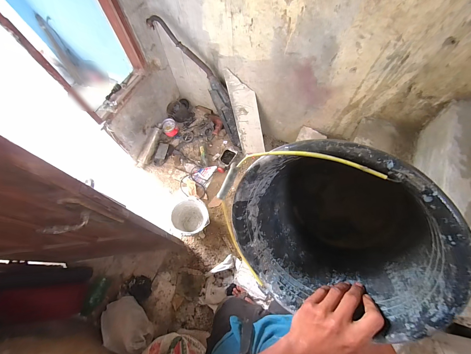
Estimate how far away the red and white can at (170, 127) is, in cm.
176.6
